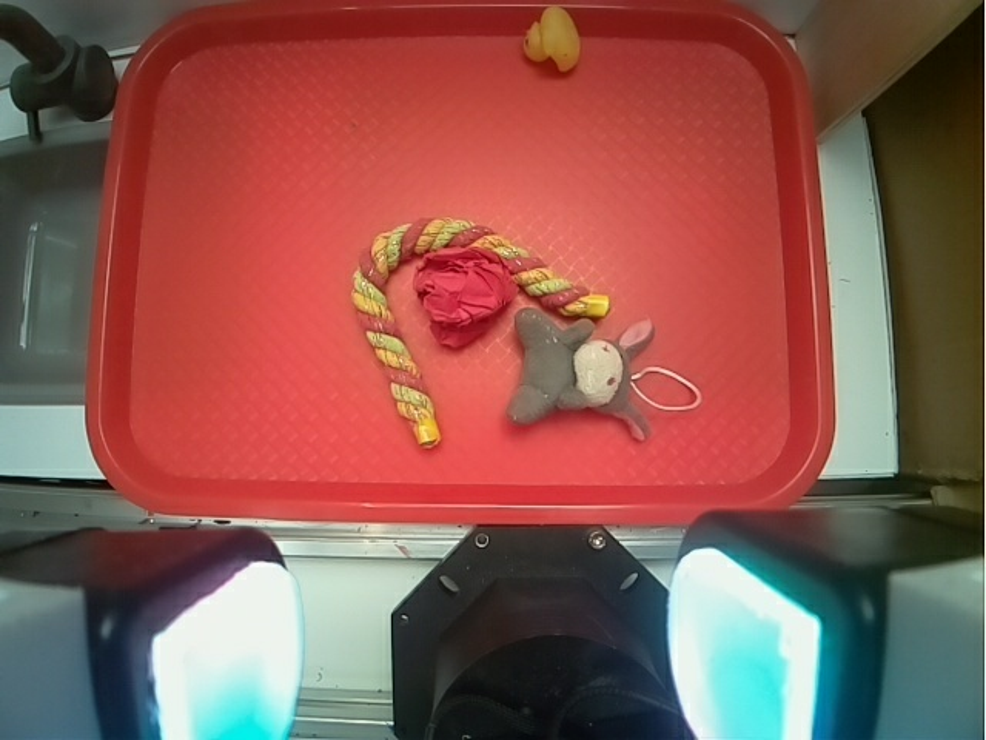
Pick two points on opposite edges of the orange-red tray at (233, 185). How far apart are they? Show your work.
Physical size ≈ 41.7 cm
Opposite edges: (99, 262), (825, 262)
Apparent size = 825 - 99 = 726 px
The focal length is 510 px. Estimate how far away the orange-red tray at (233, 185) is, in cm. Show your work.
Depth = focal length · physical size / apparent size = 510 · 41.7 / 726 = 29.3 cm
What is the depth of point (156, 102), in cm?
30.1
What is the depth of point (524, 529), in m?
0.27
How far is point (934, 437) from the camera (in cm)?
27.1
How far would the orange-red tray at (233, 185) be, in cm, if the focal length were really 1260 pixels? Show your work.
Depth = focal length · physical size / apparent size = 1260 · 41.7 / 726 = 72.4 cm
